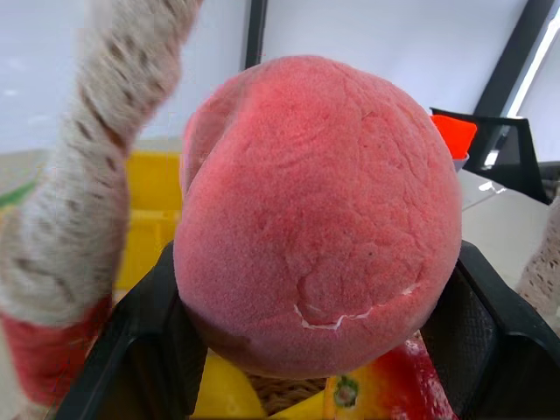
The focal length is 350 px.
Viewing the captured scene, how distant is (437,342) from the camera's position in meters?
0.075

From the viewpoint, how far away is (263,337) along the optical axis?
0.197 ft

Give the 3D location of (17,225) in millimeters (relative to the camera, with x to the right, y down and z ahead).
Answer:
(-43, 2, 57)

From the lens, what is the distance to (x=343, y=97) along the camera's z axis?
6.3cm

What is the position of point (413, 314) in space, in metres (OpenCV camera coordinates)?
(0.025, 0.019, 0.062)

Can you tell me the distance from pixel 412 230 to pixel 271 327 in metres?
0.030

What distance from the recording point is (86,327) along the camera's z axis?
61mm

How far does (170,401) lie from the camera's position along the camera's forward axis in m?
0.067

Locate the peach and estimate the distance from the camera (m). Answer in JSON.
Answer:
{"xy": [315, 211], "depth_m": 0.057}

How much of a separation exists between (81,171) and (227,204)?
0.082 feet

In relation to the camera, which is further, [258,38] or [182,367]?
[258,38]

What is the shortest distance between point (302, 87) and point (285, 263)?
3.2 centimetres

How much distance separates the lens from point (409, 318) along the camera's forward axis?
0.062 metres

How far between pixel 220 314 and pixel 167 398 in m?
0.022

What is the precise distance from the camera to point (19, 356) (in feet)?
0.200

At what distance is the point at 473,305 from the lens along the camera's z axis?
64 millimetres

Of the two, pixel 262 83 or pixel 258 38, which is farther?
pixel 258 38
